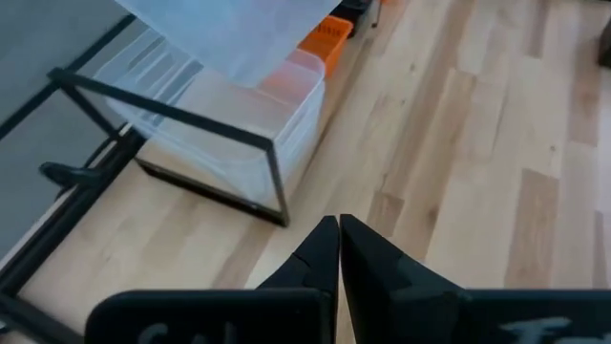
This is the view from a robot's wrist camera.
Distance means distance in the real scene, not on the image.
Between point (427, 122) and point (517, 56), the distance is 22.8 cm.
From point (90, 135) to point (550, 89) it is 175.7 cm.
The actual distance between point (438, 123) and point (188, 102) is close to 35.7 cm.
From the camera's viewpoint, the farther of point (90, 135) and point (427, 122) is point (90, 135).
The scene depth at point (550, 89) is 48.2 cm.
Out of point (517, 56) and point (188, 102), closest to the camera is point (188, 102).
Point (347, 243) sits 8.6 cm from the camera.
